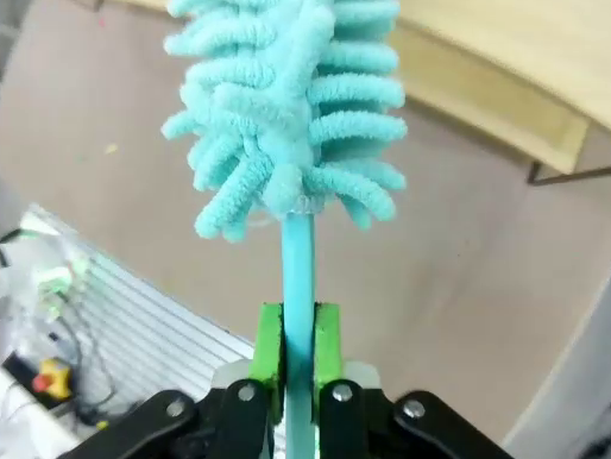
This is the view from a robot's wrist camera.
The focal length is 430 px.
[INFO] the duster handle range from camera: 12.5 centimeters
